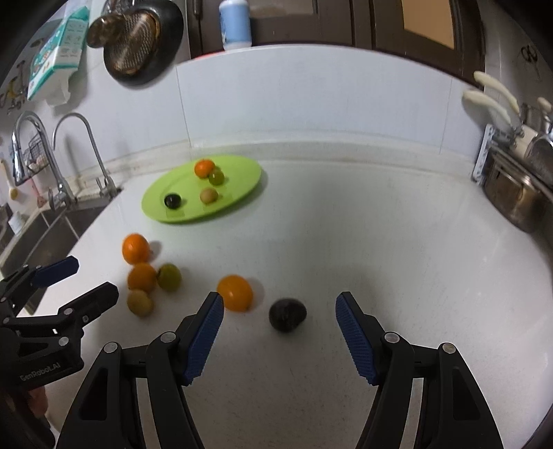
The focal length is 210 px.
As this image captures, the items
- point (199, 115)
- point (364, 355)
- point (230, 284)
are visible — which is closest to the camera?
point (364, 355)

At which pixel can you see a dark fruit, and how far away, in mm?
(288,314), 157 mm

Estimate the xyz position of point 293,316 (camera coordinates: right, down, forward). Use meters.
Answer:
(0.011, 0.061, 0.157)

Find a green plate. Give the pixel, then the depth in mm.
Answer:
[242,187], 327 mm

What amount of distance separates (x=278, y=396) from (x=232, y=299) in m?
0.089

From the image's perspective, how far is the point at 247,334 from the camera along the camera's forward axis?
16.9 cm

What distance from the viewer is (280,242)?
251 mm

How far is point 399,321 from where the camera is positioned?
16.5 centimetres

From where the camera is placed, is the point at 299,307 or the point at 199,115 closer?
the point at 299,307

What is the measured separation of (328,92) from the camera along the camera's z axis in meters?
0.332

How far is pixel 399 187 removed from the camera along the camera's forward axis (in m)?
0.338

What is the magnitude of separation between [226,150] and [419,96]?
437 millimetres

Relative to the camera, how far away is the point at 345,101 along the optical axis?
34.1 cm

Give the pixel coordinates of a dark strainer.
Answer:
[138, 41]

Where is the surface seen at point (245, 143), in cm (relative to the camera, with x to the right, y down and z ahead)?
(-7.2, -19.6, 41.2)

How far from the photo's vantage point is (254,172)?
35.2 cm

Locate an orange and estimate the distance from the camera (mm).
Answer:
(235,293), 173 mm

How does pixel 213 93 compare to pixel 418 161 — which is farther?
pixel 418 161

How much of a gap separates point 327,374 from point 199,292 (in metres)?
0.145

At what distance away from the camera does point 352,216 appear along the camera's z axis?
281 mm

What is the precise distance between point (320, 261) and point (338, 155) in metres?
0.280
